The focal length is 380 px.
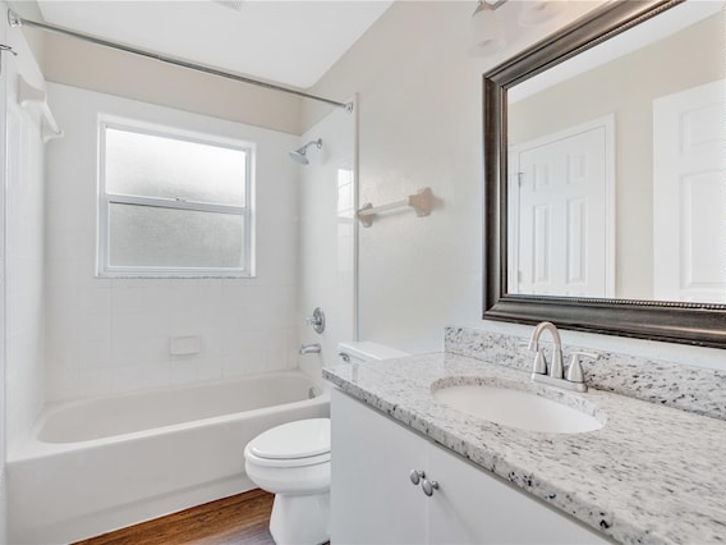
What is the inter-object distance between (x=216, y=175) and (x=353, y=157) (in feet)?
3.60

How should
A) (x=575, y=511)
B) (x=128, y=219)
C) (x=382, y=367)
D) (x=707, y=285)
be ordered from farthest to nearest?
1. (x=128, y=219)
2. (x=382, y=367)
3. (x=707, y=285)
4. (x=575, y=511)

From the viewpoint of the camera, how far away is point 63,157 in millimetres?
2095

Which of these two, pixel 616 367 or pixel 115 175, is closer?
pixel 616 367

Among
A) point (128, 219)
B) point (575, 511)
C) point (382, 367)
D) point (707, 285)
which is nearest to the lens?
point (575, 511)

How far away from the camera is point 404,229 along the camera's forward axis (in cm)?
178

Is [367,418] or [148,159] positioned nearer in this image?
[367,418]

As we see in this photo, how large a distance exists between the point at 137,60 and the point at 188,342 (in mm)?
1759

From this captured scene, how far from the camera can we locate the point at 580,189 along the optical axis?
106cm

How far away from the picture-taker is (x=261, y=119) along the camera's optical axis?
2691 mm

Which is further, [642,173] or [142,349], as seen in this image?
[142,349]

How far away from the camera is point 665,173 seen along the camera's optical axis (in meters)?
0.88

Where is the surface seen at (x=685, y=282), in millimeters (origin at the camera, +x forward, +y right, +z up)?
(846, 722, -21)

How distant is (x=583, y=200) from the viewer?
3.46 feet

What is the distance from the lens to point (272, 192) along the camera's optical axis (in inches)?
109

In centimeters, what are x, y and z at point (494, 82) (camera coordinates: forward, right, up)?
(131, 45, 66)

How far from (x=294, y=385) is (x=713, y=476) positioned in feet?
7.88

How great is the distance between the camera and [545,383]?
0.99 meters

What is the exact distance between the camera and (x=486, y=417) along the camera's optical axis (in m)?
1.03

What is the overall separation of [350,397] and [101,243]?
6.66 ft

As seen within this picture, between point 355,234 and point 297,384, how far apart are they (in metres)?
1.21

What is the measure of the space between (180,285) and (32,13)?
1525mm

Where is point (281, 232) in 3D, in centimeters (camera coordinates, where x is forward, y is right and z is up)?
(281, -61, 30)
